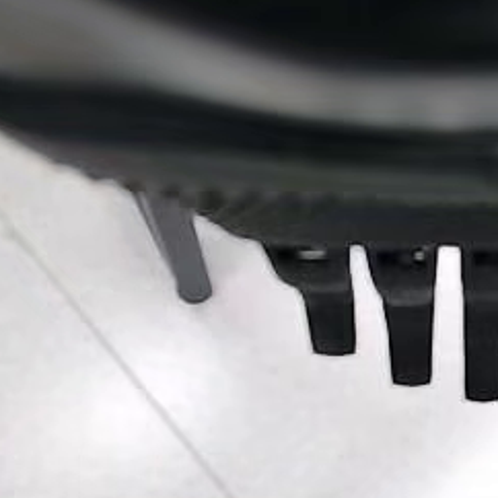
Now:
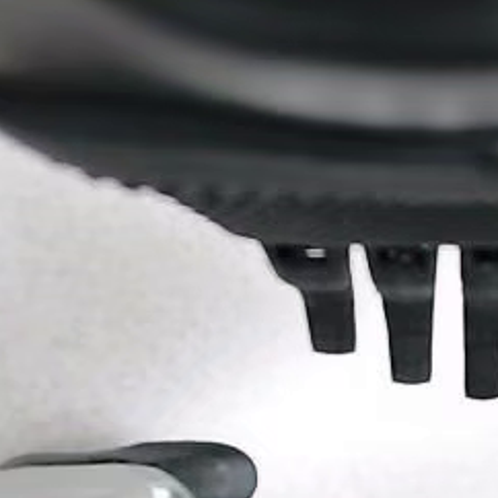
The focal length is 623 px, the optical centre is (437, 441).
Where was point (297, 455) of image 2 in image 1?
[383, 421]
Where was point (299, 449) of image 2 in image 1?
[386, 417]
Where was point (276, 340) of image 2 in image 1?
hidden
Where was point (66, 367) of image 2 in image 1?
[234, 281]
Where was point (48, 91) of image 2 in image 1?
on the gripper
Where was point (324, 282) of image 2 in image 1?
on the gripper
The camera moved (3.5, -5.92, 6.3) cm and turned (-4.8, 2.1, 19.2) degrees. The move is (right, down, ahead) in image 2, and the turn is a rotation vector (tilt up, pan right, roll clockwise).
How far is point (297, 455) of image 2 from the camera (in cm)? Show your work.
Match in image 1: (383, 421)
Lens distortion: small
Corrected for the turn = (383, 421) rotated by (4.8, -2.1, -19.2) degrees = (348, 392)
Parallax in y = 392 - 455 = -63 px
Pixels from centre = 392 - 441 = -49 px
Depth = (focal length * move down - pixels from centre * move ahead) / parallax = (623 * (-5.92) - (-49) * 6.3) / (-63) = (-3688.16 - (-308.7)) / (-63) = -3379.46 / (-63) = 53.6 cm
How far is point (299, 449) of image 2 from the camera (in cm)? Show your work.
Match in image 1: (386, 417)
Lens distortion: small
Corrected for the turn = (386, 417) rotated by (4.8, -2.1, -19.2) degrees = (349, 387)
Parallax in y = 387 - 449 = -62 px
Pixels from centre = 387 - 441 = -54 px
Depth = (focal length * move down - pixels from centre * move ahead) / parallax = (623 * (-5.92) - (-54) * 6.3) / (-62) = (-3688.16 - (-340.2)) / (-62) = -3347.96 / (-62) = 54.0 cm
